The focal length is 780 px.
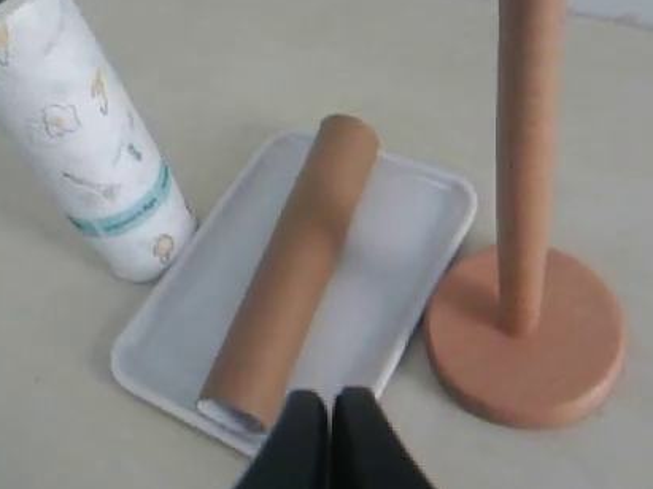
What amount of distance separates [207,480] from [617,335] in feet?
0.92

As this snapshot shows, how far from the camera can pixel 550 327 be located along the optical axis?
1.679ft

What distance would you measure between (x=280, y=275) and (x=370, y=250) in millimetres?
90

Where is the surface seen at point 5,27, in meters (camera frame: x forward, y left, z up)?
(0.435, 0.176, 0.119)

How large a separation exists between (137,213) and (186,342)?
101 millimetres

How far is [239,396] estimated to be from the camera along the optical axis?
489 millimetres

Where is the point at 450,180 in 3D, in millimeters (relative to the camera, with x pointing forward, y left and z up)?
(618, -98, 51)

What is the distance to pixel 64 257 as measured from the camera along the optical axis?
2.151ft

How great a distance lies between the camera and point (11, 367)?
1.961 ft

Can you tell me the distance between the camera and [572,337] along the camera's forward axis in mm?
505

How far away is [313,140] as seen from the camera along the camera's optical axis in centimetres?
62.1

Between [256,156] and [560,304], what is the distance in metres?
0.28

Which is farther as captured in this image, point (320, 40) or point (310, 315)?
point (320, 40)

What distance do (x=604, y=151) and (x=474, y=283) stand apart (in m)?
0.17

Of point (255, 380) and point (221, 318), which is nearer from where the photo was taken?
point (255, 380)

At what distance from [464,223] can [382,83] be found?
18.6 cm

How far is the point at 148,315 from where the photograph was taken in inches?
23.37

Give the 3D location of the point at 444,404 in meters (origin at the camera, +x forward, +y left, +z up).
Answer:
(0.517, -0.078, -0.105)

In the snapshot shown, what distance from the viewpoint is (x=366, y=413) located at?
106 millimetres

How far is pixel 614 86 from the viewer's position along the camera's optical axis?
25.88 inches

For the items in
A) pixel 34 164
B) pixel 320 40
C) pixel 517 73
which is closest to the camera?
pixel 517 73

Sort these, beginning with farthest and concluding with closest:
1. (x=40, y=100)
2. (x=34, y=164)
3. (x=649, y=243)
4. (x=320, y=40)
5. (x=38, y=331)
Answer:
(x=320, y=40) > (x=38, y=331) > (x=649, y=243) > (x=34, y=164) > (x=40, y=100)

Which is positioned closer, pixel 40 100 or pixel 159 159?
pixel 40 100
